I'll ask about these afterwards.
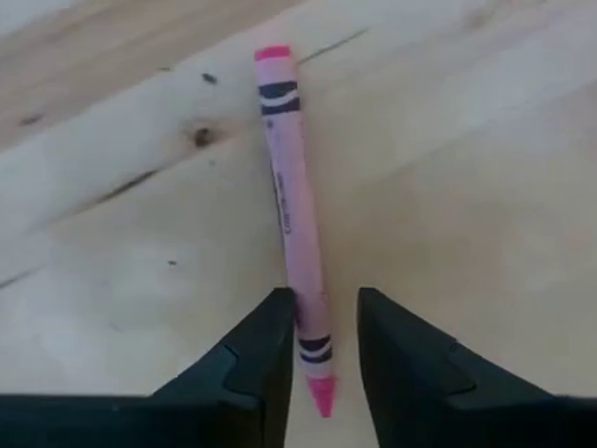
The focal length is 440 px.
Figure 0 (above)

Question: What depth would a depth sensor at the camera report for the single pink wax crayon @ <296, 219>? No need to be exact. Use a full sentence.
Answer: The depth at the single pink wax crayon @ <296, 219> is 10 cm.

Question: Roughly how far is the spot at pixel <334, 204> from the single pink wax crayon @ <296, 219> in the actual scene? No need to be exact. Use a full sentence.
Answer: The real-world distance between the spot at pixel <334, 204> and the single pink wax crayon @ <296, 219> is approximately 1 cm.

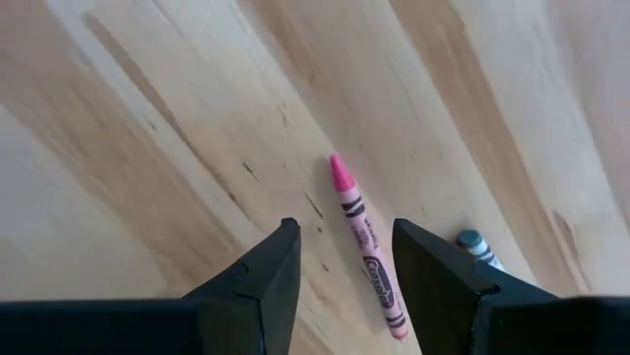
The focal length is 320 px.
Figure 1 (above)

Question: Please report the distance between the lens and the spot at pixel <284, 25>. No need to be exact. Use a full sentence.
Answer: The camera sees the spot at pixel <284, 25> at a depth of 11 cm.

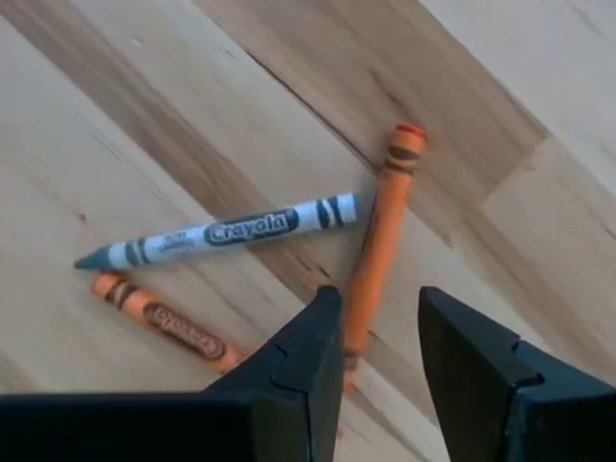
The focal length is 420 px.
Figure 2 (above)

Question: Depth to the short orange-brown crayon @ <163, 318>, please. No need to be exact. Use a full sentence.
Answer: The camera sees the short orange-brown crayon @ <163, 318> at a depth of 14 cm.

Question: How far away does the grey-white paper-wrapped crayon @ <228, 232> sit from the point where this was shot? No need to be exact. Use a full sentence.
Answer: As far as I can tell, the grey-white paper-wrapped crayon @ <228, 232> is 13 cm from the camera.

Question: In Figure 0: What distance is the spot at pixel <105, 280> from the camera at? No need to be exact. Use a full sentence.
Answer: The spot at pixel <105, 280> sits 11 cm from the camera.

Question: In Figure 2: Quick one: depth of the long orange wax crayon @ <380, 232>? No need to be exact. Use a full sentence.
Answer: The camera is separated from the long orange wax crayon @ <380, 232> by 12 cm.

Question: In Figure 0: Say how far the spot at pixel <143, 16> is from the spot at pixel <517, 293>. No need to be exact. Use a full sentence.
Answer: The direct distance between the spot at pixel <143, 16> and the spot at pixel <517, 293> works out to 11 cm.

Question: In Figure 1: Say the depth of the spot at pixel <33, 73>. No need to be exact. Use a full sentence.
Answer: The distance from the camera to the spot at pixel <33, 73> is 11 cm.

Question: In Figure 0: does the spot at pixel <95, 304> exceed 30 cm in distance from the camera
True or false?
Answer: false

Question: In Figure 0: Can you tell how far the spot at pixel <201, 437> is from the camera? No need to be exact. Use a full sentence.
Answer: From where the picture was taken, the spot at pixel <201, 437> is about 3 cm away.

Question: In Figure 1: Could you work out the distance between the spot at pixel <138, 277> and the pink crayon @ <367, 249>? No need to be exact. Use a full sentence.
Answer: The distance from the spot at pixel <138, 277> to the pink crayon @ <367, 249> is 10 cm.

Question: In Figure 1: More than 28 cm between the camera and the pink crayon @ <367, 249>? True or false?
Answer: false

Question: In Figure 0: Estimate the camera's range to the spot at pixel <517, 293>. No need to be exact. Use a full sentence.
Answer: The spot at pixel <517, 293> sits 11 cm from the camera.

